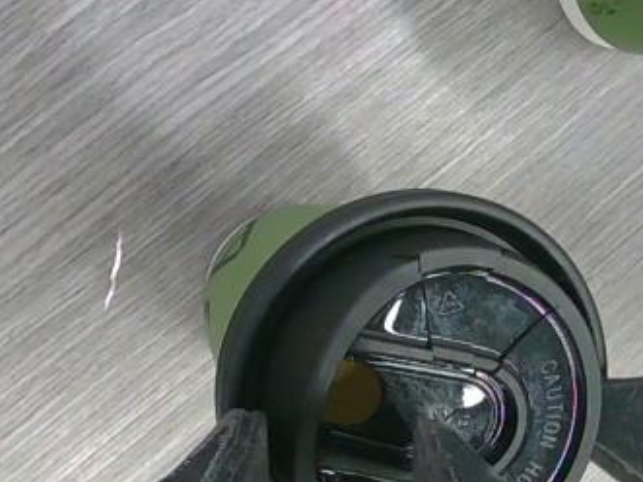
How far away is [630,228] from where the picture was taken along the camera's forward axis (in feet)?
1.001

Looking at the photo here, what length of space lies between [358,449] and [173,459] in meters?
0.140

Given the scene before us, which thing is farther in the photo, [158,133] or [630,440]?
[158,133]

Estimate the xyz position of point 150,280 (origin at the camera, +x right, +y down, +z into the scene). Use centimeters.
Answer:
(-5.6, 1.4, 25.6)

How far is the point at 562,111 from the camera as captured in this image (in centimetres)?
28.8

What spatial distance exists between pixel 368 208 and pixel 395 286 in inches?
0.80

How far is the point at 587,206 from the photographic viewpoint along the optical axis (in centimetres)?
29.8

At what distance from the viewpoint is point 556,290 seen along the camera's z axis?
0.499 feet

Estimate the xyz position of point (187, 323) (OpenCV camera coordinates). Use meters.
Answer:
(-0.045, 0.028, 0.261)

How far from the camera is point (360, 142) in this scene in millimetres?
268

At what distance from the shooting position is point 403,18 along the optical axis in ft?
0.869

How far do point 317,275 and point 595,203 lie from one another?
0.592 ft

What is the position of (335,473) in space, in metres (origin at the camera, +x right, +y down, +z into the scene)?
(0.003, 0.045, 0.145)

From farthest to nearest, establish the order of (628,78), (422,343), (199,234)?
(628,78)
(199,234)
(422,343)

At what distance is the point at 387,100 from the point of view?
268mm

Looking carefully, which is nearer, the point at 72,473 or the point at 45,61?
the point at 45,61

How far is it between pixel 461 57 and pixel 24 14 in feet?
0.461

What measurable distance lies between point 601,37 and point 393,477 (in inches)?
7.44

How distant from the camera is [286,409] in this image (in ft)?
0.473

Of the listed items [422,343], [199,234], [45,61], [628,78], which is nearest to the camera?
[422,343]

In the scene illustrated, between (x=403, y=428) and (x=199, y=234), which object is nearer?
(x=403, y=428)

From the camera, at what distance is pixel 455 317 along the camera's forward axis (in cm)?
14.9

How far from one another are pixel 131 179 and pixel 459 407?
14.1 centimetres
